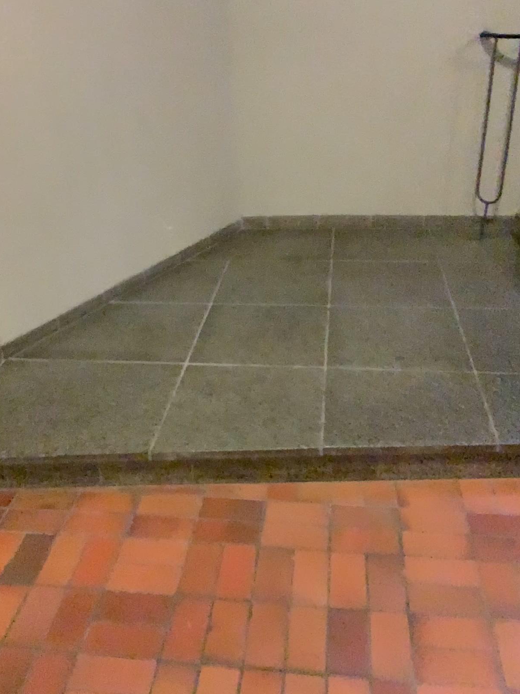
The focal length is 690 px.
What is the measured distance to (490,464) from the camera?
224cm

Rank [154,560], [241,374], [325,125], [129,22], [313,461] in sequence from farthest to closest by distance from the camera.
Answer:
[325,125] → [129,22] → [241,374] → [313,461] → [154,560]

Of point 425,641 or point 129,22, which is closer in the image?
point 425,641

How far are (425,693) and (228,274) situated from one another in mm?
2328

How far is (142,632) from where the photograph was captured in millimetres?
1742

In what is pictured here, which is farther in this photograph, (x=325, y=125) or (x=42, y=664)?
(x=325, y=125)

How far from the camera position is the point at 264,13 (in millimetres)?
3673

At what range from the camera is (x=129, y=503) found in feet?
7.18

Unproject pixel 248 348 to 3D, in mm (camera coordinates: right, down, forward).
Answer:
(-47, 5, 2781)

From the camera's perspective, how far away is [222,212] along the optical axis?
403 cm

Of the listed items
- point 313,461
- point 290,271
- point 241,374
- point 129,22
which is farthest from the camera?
point 290,271

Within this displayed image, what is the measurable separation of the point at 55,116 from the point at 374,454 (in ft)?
5.93

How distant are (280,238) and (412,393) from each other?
1755mm

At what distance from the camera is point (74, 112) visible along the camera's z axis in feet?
9.31

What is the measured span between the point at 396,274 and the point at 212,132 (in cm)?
127

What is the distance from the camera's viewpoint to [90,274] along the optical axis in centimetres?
312

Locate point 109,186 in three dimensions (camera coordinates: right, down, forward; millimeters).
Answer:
(-676, -719, 3112)

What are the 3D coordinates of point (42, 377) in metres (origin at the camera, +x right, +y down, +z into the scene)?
(-0.83, 0.12, 2.62)

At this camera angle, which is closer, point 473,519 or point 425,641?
point 425,641

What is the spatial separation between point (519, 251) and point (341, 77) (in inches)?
52.4

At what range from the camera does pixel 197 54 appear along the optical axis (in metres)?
3.50

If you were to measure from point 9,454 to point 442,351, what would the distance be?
1.62 m

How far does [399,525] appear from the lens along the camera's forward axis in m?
2.06
